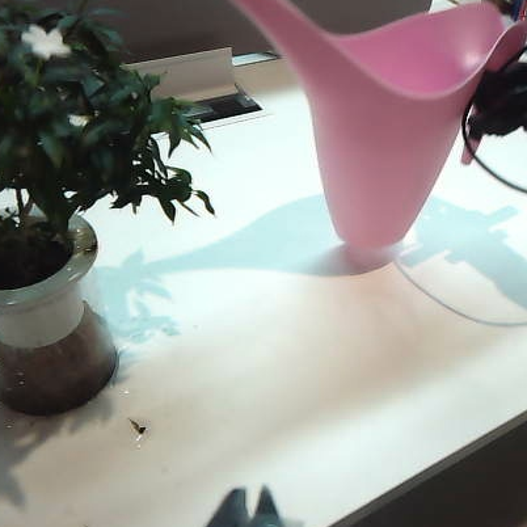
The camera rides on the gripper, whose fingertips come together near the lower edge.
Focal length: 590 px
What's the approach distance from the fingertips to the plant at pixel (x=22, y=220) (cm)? 32.7
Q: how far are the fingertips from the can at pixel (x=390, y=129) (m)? 0.434
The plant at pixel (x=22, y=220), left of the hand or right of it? left
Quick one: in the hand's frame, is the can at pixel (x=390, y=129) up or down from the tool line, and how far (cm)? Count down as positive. 5.4
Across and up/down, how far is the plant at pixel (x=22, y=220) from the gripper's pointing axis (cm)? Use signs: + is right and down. (-19.9, 9.5)
